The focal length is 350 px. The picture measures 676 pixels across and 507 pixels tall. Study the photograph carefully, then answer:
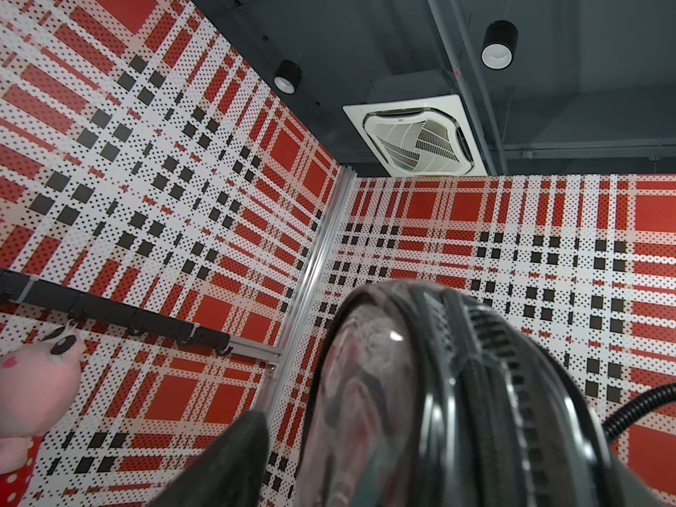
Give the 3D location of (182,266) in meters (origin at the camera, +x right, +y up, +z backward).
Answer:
(-0.270, -0.017, -0.710)

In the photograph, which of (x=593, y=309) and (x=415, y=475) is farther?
(x=593, y=309)

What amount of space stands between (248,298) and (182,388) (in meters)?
0.188

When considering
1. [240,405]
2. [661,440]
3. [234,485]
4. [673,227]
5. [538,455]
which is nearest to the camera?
[538,455]

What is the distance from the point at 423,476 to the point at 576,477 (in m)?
0.026

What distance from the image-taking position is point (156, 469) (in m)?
0.735

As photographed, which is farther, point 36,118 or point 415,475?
point 36,118

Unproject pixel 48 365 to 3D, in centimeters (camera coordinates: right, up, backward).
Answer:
(-33.4, -12.0, -50.6)

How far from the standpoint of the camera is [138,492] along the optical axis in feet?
2.363

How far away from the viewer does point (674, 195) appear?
53.2 centimetres

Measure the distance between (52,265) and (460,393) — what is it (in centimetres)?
65.1

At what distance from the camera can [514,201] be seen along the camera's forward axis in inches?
27.71

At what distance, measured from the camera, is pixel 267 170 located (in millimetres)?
821

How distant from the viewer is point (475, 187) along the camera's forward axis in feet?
2.532

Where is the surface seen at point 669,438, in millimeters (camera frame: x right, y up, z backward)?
(469, -246, -445)

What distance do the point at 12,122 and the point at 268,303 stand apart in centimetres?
50.5

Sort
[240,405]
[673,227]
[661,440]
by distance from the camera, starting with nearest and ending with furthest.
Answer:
[661,440] < [673,227] < [240,405]

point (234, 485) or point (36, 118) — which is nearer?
point (234, 485)

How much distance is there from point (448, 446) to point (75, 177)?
2.140 feet

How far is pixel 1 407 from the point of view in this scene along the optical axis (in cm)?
48.3

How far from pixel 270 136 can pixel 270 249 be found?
9.39 inches

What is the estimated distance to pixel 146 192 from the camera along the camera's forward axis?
2.118ft

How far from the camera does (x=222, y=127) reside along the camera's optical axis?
73.0 cm
